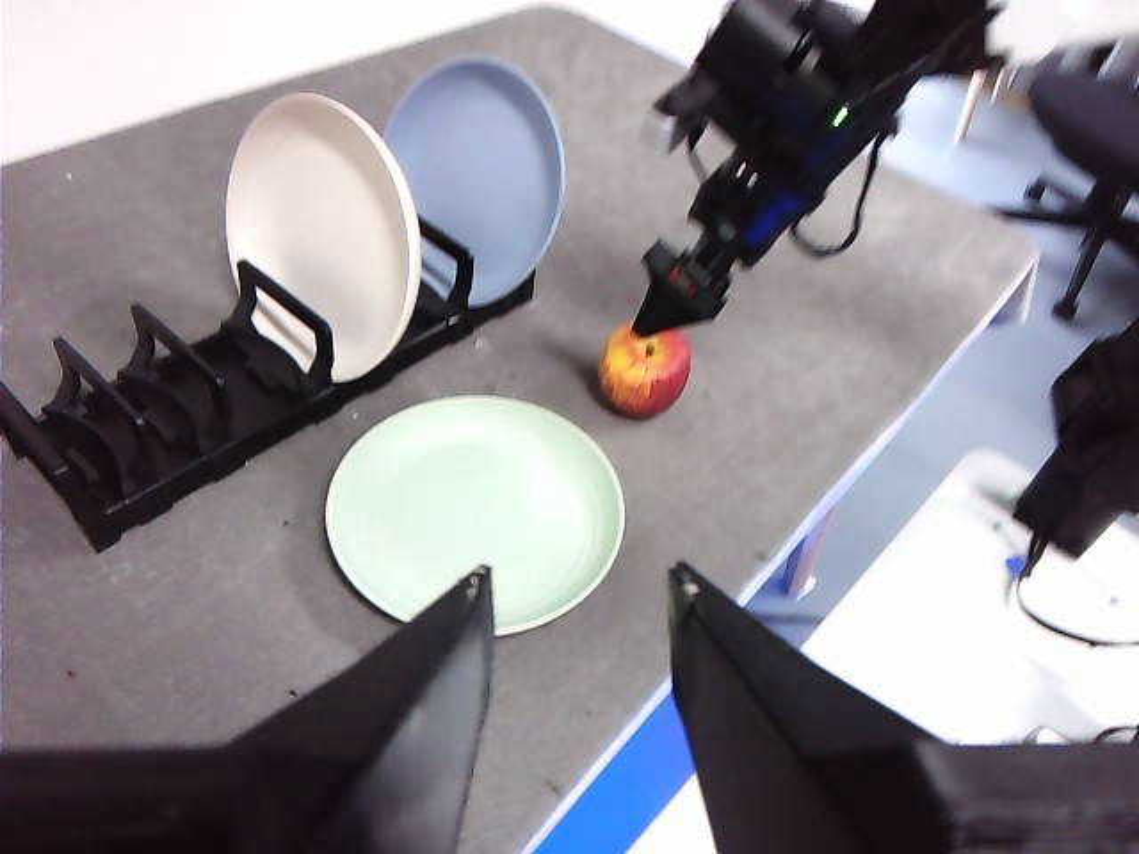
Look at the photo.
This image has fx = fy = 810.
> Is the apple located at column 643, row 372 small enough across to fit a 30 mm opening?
Nope
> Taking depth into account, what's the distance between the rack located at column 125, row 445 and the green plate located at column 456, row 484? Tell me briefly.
Best guess: 221 mm.
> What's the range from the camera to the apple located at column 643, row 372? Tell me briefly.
About 616 mm from the camera.
